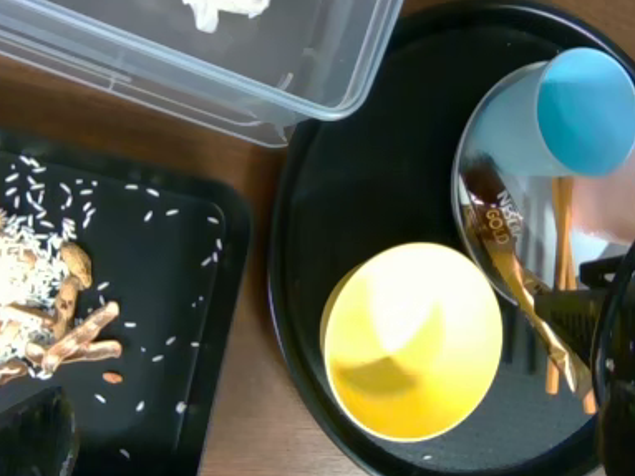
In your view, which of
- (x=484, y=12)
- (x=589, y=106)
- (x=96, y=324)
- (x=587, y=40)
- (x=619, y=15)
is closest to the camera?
(x=96, y=324)

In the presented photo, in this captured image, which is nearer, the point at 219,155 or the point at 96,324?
the point at 96,324

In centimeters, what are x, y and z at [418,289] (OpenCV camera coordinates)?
(6.8, 3.4, 36.0)

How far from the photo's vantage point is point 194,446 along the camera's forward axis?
31.7 centimetres

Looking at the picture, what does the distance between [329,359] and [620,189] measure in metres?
0.21

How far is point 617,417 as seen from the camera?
0.09 meters

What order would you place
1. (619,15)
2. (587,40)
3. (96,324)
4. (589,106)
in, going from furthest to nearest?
1. (619,15)
2. (587,40)
3. (589,106)
4. (96,324)

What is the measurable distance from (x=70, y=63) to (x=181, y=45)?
2.49 inches

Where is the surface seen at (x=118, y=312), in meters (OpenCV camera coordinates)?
(-0.115, 0.043, 0.319)

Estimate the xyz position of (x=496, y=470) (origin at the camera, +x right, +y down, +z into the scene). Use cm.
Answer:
(13.4, 17.3, 39.9)

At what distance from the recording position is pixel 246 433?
13.72 inches

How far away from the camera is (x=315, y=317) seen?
354 millimetres

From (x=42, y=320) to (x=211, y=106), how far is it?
0.509 feet

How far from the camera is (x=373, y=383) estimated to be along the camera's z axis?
36.2 cm

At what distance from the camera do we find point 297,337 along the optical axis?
0.34 m

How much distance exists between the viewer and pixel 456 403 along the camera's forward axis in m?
0.34

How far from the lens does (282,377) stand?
13.93 inches

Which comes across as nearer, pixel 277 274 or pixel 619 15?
pixel 277 274

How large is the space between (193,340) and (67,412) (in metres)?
0.24

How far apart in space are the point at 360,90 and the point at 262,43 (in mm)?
117

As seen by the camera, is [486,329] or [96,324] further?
[486,329]

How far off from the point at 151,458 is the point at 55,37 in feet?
0.82

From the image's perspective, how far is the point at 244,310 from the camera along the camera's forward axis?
0.34 metres
